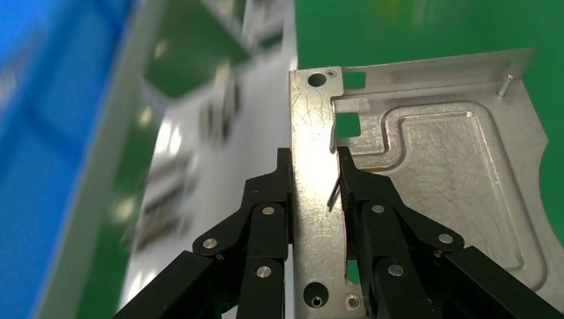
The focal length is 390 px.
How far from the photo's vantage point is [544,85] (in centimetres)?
37.4

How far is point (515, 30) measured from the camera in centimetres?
41.9

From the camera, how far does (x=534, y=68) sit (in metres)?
0.39

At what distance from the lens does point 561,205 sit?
0.32 metres

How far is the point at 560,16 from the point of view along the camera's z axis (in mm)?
399
